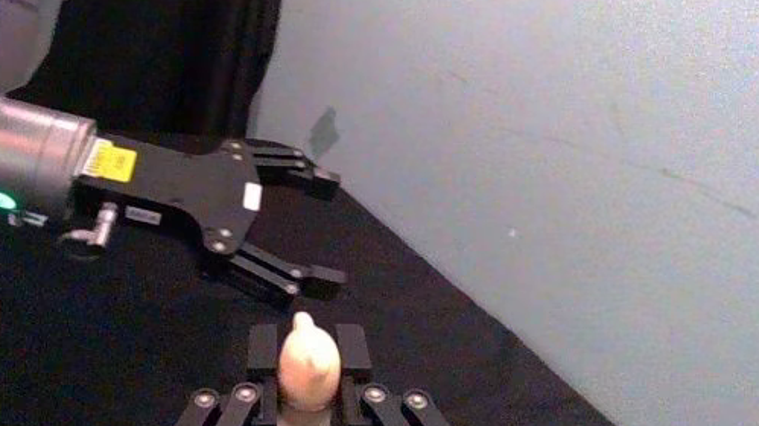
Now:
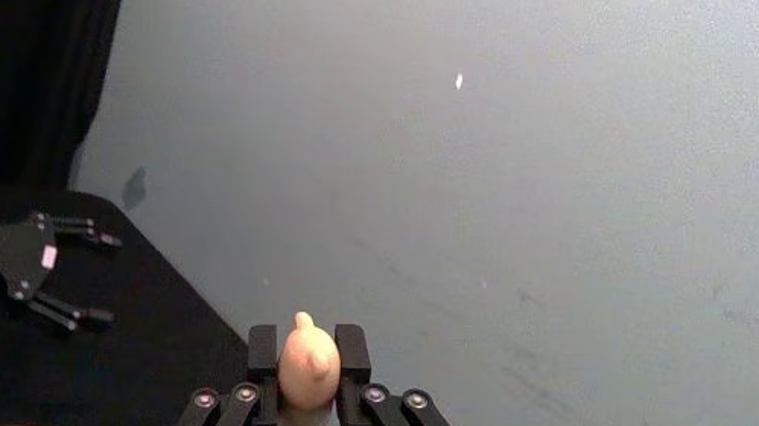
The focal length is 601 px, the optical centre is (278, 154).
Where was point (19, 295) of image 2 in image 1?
[218, 247]
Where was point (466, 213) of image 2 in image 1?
out of view
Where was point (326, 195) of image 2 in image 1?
[605, 109]
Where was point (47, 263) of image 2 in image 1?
[251, 206]
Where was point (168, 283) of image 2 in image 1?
[377, 238]
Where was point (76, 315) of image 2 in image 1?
[296, 274]
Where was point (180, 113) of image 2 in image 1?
[374, 35]
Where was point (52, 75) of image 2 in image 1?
[223, 15]
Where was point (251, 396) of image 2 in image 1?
on the gripper
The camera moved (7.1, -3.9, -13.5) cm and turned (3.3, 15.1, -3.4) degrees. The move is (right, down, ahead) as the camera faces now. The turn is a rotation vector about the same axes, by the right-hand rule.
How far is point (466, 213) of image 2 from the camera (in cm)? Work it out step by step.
Same point in image 1: out of view, so can't triangulate
Estimated depth ≈ 51.0 cm
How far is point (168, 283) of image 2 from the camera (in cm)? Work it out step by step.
Same point in image 1: (377, 238)
Lens distortion: small
Corrected for the turn = (377, 238) rotated by (-3.3, -15.1, 3.4) degrees = (212, 274)
Disparity in x = 212 − 168 = 44 px
Pixels from centre = 212 − 278 = -66 px
Depth = (focal length × move right − pixels from centre × move ahead) ÷ disparity = (601 × 7.1 − (-66) × (-13.5)) ÷ 44 = (4267.1 − 891) ÷ 44 = 3376.1 ÷ 44 = 76.7 cm
